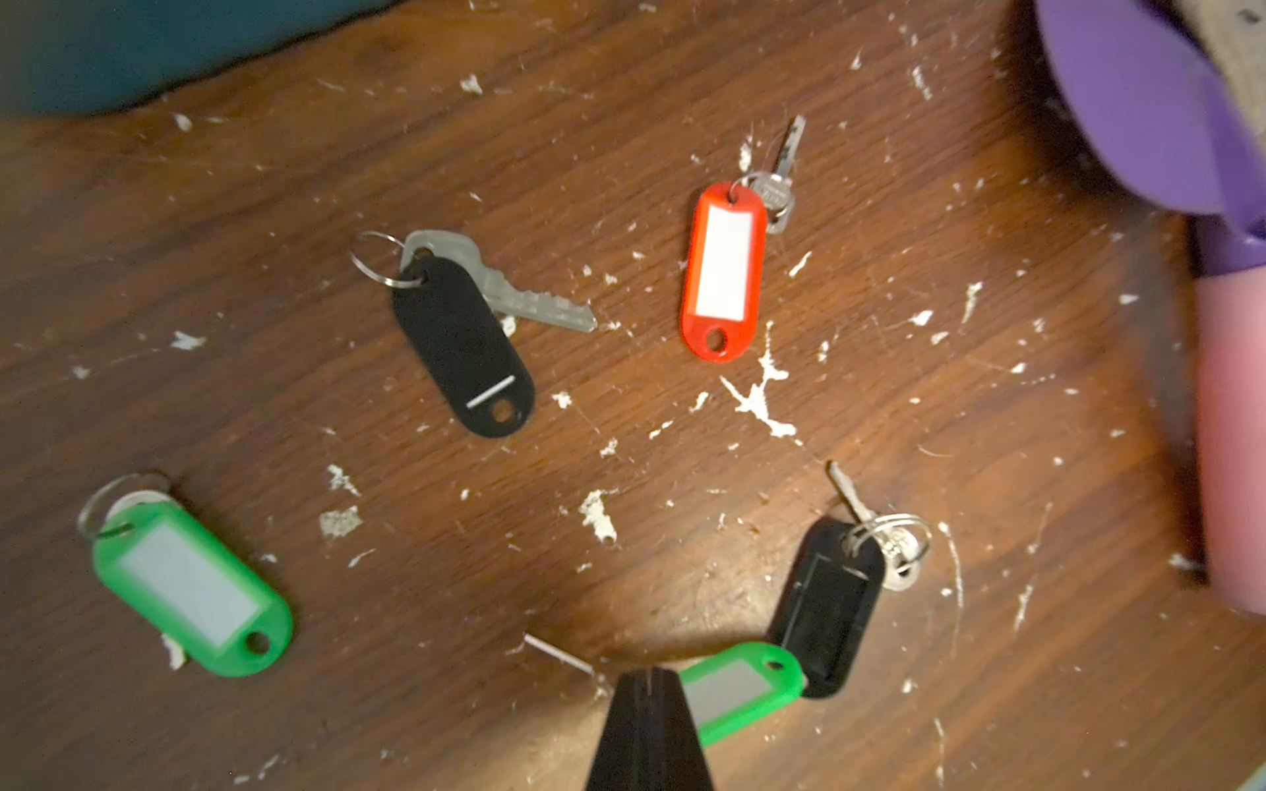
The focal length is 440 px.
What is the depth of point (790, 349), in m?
0.14
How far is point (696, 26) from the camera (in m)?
0.14
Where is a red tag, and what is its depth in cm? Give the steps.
Position in the image: (727, 240)
Endpoints: (687, 269), (760, 277)
Size in the image = √((760 - 687)² + (277 - 269)²) = 73 px
Real size ≈ 2.2 cm
Depth = focal length × real size / size in the image = 440 × 2.2 / 73 = 13.3 cm
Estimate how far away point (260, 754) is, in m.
0.11
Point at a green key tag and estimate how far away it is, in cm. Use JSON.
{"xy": [740, 685], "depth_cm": 11.7}
